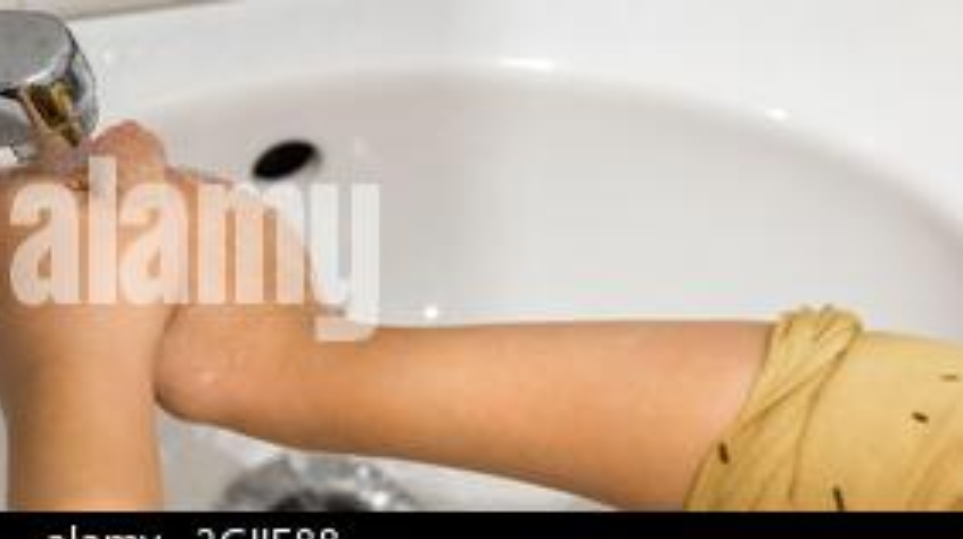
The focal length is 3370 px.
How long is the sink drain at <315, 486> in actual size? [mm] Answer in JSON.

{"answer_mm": 61}

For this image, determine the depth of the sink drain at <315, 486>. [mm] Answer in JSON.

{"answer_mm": 1123}

